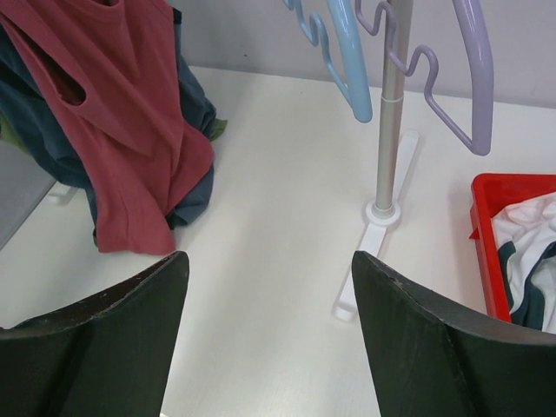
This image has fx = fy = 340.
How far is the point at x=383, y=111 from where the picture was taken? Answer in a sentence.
I'd say 14.8 inches.
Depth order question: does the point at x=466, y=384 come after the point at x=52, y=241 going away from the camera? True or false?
false
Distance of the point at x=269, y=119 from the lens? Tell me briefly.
Roughly 28.7 inches.
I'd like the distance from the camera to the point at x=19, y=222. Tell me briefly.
Maybe 26.9 inches.
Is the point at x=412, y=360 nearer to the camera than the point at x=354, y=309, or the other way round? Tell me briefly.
The point at x=412, y=360, it seems.
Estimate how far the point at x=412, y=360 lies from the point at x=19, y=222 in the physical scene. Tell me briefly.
32.2 inches or so.
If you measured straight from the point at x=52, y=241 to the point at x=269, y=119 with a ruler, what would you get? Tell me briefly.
Around 19.4 inches, point to point.
